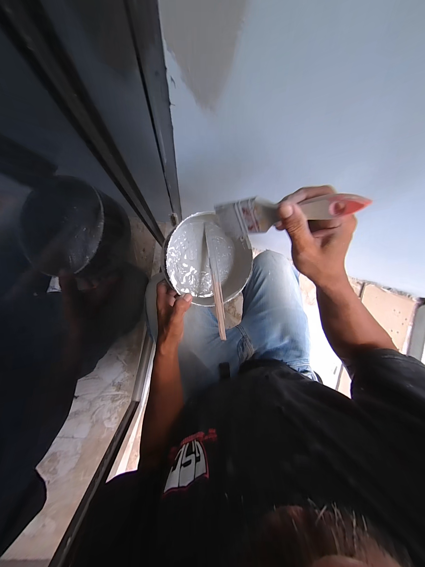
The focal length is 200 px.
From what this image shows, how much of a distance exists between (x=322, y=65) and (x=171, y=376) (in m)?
1.23

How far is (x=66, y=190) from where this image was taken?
38.4cm

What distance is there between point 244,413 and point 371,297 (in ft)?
2.83

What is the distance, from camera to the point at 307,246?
0.22 metres

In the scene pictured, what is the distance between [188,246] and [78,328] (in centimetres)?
26.0

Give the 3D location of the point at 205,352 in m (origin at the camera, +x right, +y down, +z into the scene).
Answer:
(-0.017, 0.162, 0.459)

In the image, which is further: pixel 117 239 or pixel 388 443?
pixel 117 239

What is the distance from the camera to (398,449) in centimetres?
17.9

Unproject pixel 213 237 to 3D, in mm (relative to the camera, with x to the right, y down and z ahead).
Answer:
(2, -98, 414)

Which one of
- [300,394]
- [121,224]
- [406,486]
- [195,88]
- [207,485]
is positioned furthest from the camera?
[121,224]

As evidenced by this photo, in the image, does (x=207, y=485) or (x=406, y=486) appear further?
(x=207, y=485)

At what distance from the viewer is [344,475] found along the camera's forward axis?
0.18 meters

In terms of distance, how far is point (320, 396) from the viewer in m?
0.29

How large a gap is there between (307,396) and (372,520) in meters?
0.15

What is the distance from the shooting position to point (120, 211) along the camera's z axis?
1.243 feet

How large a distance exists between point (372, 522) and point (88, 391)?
34.20 inches

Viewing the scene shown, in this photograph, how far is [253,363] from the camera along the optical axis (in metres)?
0.52

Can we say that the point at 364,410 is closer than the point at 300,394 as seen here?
Yes

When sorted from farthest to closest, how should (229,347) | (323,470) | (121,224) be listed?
(229,347) → (121,224) → (323,470)

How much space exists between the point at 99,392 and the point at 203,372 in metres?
0.55

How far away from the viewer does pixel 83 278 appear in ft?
1.12

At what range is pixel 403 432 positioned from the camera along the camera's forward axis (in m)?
0.19

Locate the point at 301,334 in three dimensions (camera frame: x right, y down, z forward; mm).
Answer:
(229, 132, 506)
